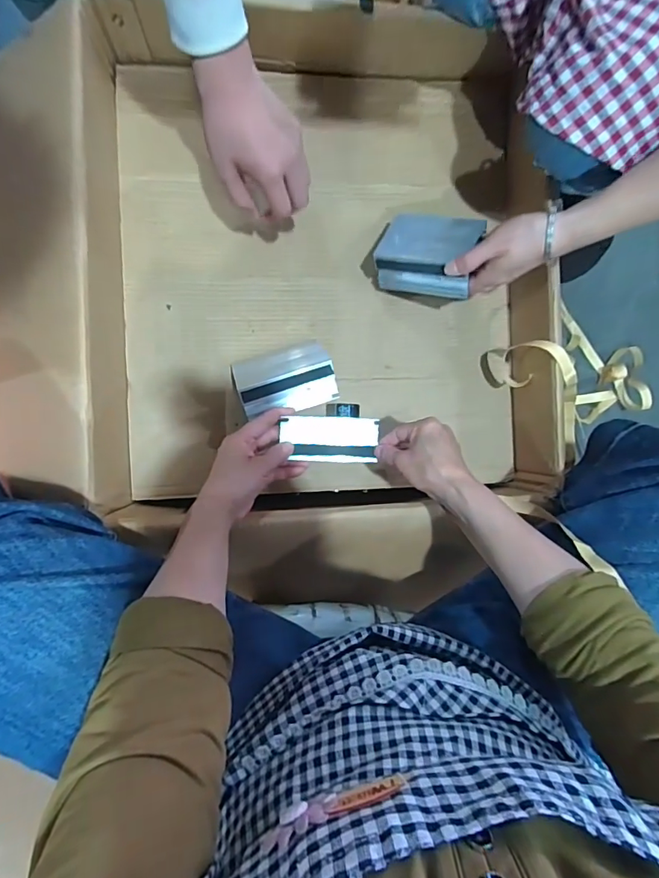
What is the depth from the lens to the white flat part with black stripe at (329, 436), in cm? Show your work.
Edge pixels: (278, 438), (378, 440)
True size parallel to the image plane ≈ 11.5 cm
Apparent size = √((378 - 278)² + (440 - 438)²) = 100 px
Focal length ≈ 470 px
Depth = focal length × true size / apparent size = 470 × 11.5 / 100 = 54.0 cm
